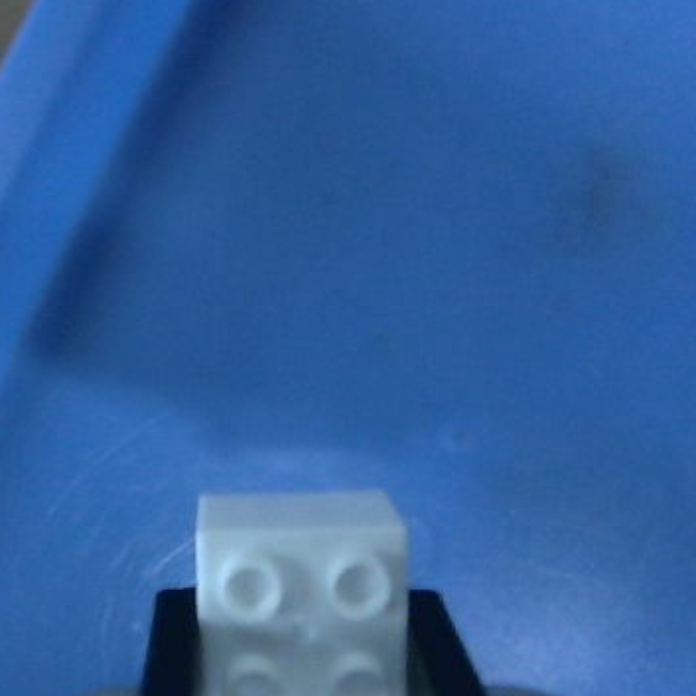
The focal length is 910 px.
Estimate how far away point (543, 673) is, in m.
0.222
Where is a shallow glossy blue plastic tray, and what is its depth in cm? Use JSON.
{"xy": [413, 166], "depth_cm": 22.3}
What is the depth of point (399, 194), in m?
0.223
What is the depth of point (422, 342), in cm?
22.3
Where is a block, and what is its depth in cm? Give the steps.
Location: (298, 570)
Edge pixels: (198, 612), (405, 610)
Apparent size = sqrt((405 - 198)**2 + (612 - 610)**2) = 207 px
Physical size ~ 3.0 cm
Depth = focal length * physical size / apparent size = 910 * 3.0 / 207 = 13.2 cm
